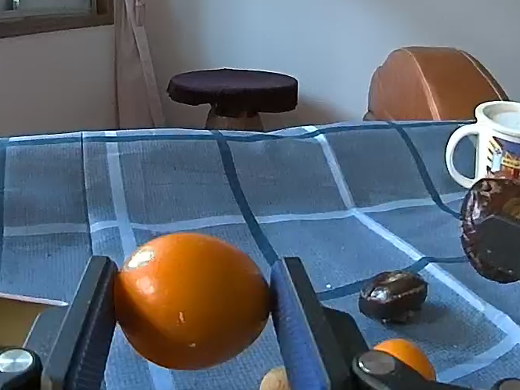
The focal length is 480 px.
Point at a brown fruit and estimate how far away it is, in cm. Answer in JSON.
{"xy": [518, 200], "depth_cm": 14.3}
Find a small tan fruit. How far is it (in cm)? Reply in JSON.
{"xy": [274, 388], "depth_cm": 20.1}
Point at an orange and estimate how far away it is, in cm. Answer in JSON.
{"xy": [192, 296], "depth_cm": 10.2}
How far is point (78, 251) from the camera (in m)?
0.349
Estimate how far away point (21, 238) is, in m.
0.355
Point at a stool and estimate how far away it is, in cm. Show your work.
Position in the image: (235, 95)
Edges: (168, 95), (296, 103)
Size in pixels = √((296 - 168)² + (103 - 95)²) = 128 px
Physical size ≈ 59.2 cm
Depth = focal length × physical size / size in pixels = 480 × 59.2 / 128 = 222.0 cm
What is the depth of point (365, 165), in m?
0.461
